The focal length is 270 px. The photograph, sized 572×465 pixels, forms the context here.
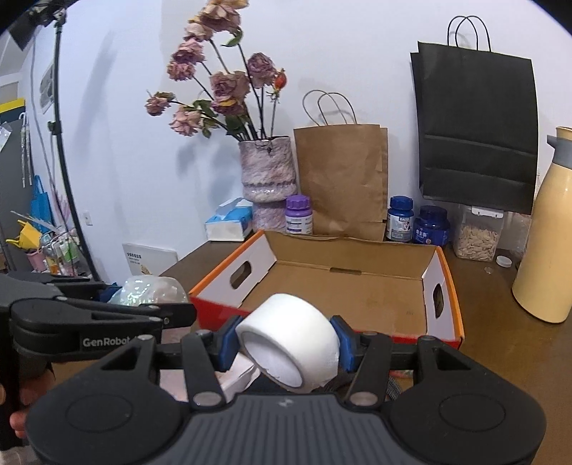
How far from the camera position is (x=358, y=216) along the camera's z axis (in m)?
0.573

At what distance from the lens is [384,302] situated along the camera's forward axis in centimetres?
39.1

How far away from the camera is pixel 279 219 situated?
63.6 centimetres

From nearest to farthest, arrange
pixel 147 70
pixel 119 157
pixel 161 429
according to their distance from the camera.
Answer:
pixel 161 429
pixel 147 70
pixel 119 157

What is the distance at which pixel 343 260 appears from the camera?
474 millimetres

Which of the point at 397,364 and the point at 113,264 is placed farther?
the point at 113,264

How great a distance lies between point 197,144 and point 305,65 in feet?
1.365

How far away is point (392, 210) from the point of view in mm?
561

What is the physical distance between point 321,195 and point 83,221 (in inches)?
60.69

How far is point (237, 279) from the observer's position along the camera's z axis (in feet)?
1.412

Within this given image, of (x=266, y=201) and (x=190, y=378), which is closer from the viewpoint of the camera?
(x=190, y=378)

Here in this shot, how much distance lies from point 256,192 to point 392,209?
1.031 feet

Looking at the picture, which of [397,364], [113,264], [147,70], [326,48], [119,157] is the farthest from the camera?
[113,264]

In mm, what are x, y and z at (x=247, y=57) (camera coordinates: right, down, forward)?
(-105, -538, 554)

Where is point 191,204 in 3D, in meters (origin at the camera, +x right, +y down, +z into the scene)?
(-0.332, -0.187, 0.871)

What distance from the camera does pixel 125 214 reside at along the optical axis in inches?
41.96

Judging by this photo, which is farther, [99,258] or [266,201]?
[99,258]

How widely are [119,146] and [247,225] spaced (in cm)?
76.5

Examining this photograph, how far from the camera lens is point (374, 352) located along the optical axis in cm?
8.1

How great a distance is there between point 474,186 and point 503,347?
30.5 centimetres

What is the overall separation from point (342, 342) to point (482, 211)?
0.491 meters

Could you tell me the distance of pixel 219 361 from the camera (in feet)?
0.296

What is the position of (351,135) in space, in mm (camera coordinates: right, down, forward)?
(136, -259, 506)
